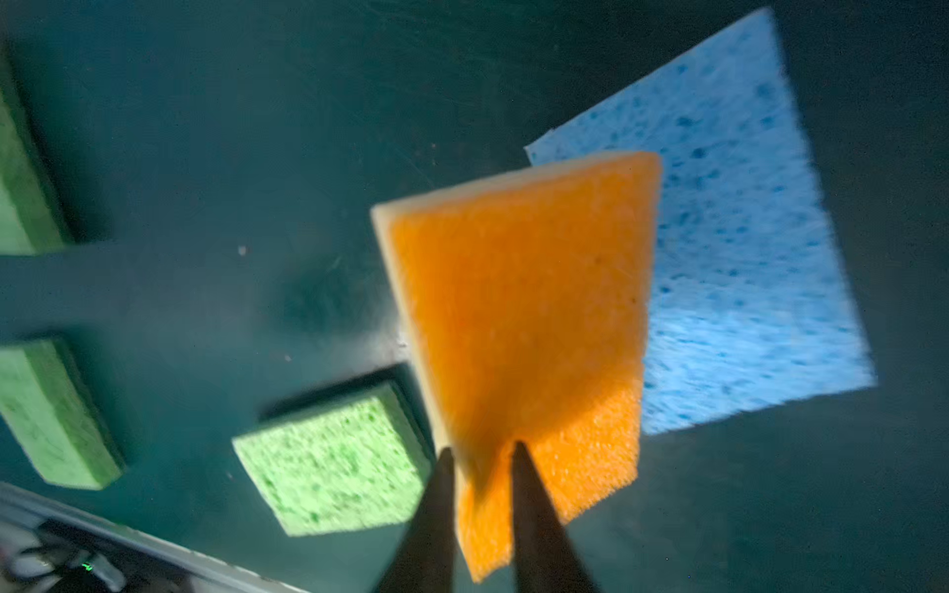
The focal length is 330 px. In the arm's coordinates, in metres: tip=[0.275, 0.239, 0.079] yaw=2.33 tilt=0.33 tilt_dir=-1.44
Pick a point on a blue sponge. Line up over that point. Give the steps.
Blue sponge: at (745, 257)
Spot straight below the gripper: (474, 463)
Offset right in the image ≈ 0.080 m
Offset up in the image ≈ 0.048 m
Image right, in the arm's axes = (cos(yaw), sin(yaw)) = (cos(2.33), sin(2.33)) = (-0.688, 0.725)
Image up, in the arm's axes = (-sin(yaw), cos(yaw)) = (-0.725, -0.688)
Move = offset right × image right + offset up × image up = 0.080 × (-0.688, 0.725) + 0.048 × (-0.725, -0.688) = (-0.090, 0.025) m
Goal = tip + move = (0.275, 0.239) + (-0.090, 0.025) = (0.185, 0.264) m
Distance to move = √((-0.090)² + 0.025²) = 0.093 m
Lined up before moving (within 0.02 m)? 0.093 ≥ 0.02, so no
